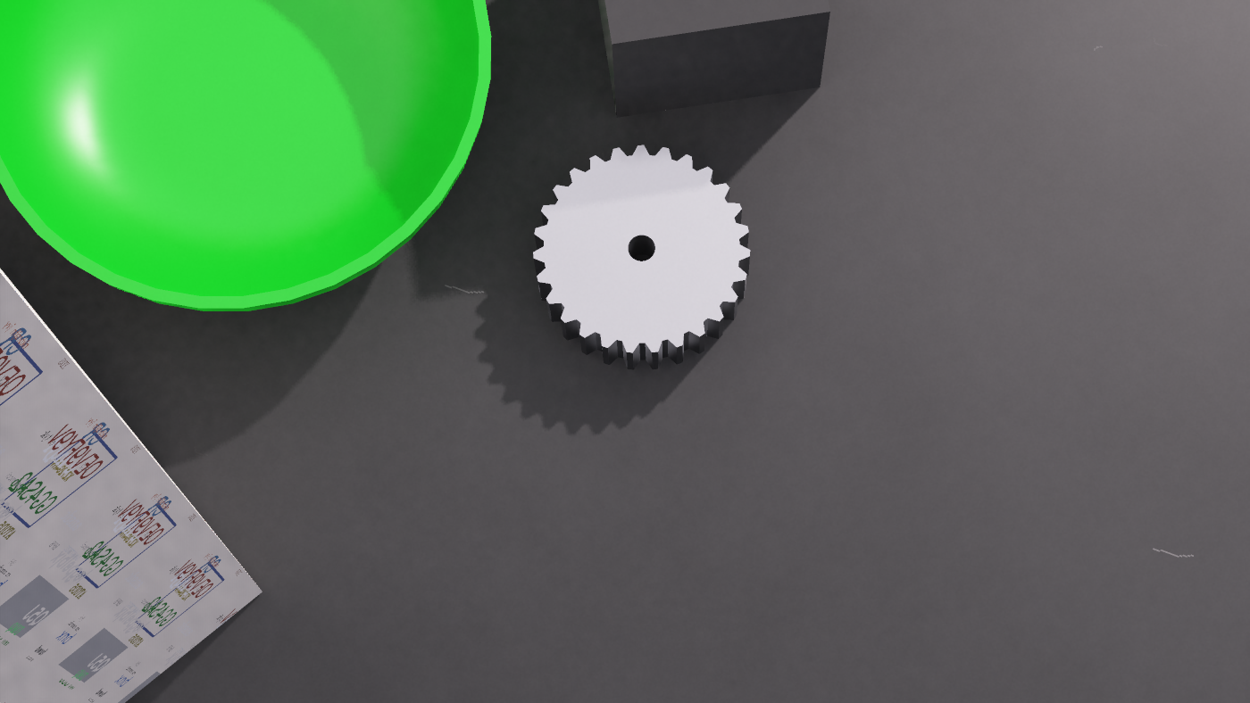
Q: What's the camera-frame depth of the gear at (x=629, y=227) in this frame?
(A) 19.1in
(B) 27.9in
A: B
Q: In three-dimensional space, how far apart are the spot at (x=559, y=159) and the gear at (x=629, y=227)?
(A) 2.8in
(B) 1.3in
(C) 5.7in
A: B
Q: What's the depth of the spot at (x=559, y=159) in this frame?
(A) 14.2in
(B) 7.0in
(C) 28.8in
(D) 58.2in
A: C
